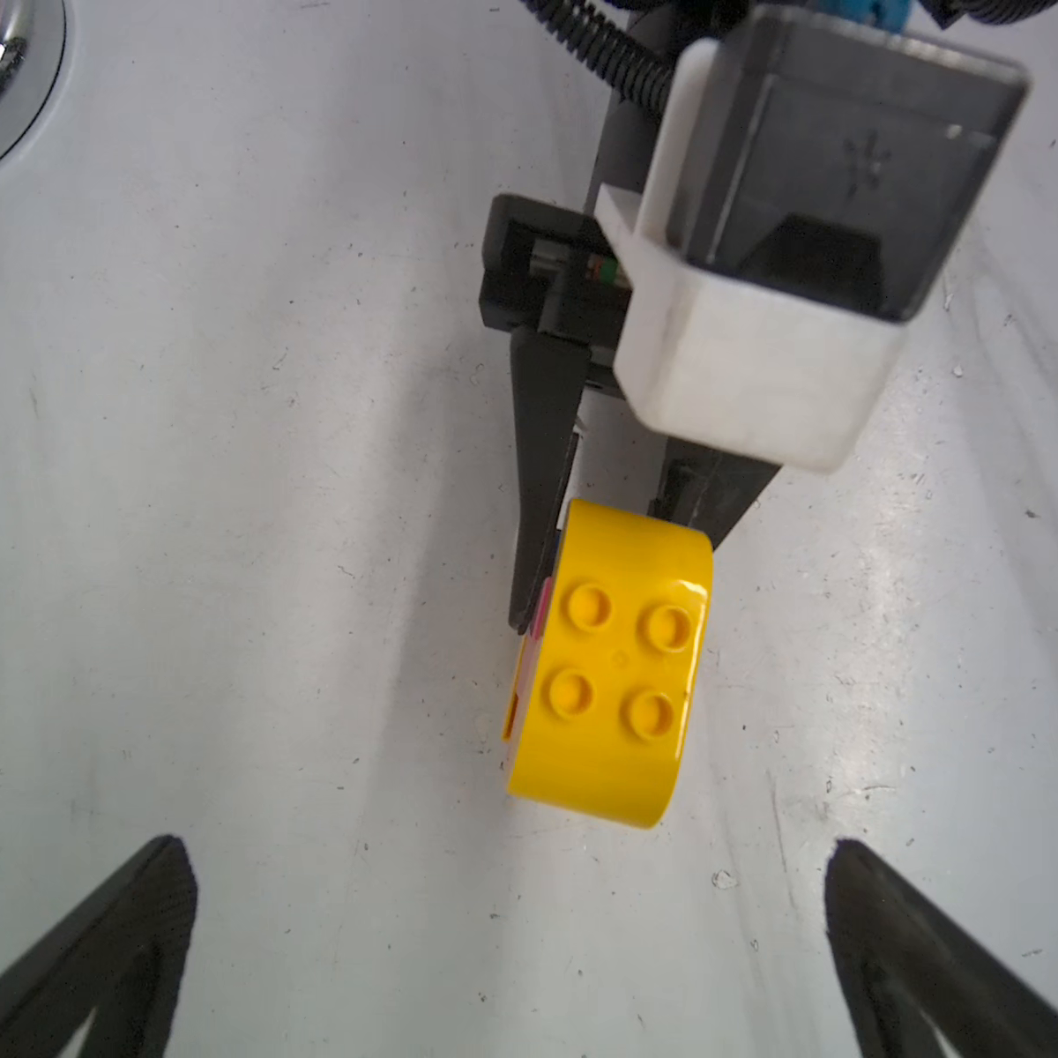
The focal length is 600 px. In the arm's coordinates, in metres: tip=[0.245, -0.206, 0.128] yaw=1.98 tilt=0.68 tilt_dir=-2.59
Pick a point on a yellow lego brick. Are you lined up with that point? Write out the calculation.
Yellow lego brick: at (611, 648)
Spot straight below the gripper: (554, 756)
Offset right in the picture ≈ 0.017 m
Offset up in the picture ≈ 0.033 m
Picture right, in the arm's axes = (cos(yaw), sin(yaw)) = (cos(1.98), sin(1.98)) = (-0.398, 0.917)
Picture up, in the arm's axes = (-sin(yaw), cos(yaw)) = (-0.917, -0.398)
Move = offset right × picture right + offset up × picture up = 0.017 × (-0.398, 0.917) + 0.033 × (-0.917, -0.398) = (-0.037, 0.002) m
Goal = tip + move = (0.245, -0.206) + (-0.037, 0.002) = (0.208, -0.204) m
Length of the move = √((-0.037)² + 0.002²) = 0.037 m
Lined up (within 0.02 m)? 0.037 ≥ 0.02, so no
